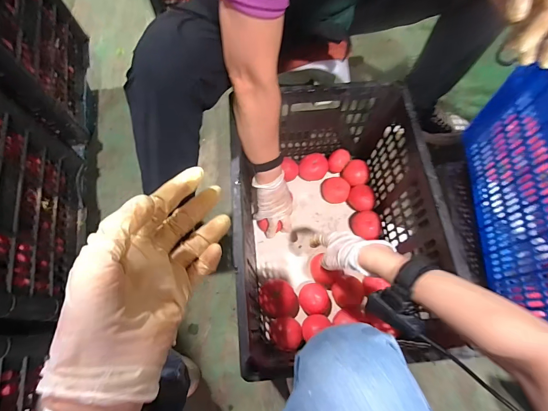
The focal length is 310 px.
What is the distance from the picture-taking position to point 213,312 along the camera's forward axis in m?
0.77

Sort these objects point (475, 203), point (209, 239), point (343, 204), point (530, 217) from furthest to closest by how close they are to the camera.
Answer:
point (343, 204) > point (475, 203) > point (530, 217) > point (209, 239)

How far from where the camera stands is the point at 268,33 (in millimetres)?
441

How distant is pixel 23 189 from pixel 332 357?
1.942 ft

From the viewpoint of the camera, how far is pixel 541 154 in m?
0.52

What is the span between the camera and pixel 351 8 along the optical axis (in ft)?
2.09

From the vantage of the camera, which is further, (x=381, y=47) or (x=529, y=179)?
(x=381, y=47)

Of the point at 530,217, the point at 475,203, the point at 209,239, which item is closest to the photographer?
the point at 209,239

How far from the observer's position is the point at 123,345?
18.5 centimetres

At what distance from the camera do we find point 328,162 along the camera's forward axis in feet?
2.73

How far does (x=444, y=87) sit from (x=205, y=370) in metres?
0.88

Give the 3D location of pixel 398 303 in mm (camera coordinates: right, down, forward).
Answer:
(157, 123, 388)

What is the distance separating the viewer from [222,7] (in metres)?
0.42

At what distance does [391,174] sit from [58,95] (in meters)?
0.79

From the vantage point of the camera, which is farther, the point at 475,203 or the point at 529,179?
the point at 475,203

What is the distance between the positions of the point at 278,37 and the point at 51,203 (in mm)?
548

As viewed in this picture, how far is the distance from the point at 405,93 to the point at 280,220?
1.257 feet

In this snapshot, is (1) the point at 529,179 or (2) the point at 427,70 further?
(2) the point at 427,70

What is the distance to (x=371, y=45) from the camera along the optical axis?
1139 mm

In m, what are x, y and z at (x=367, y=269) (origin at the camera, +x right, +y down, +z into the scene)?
(0.135, 0.092, 0.445)

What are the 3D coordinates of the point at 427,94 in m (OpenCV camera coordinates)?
(0.381, -0.275, 0.763)

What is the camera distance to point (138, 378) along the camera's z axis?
19.0 cm

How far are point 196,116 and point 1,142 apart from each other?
325 millimetres
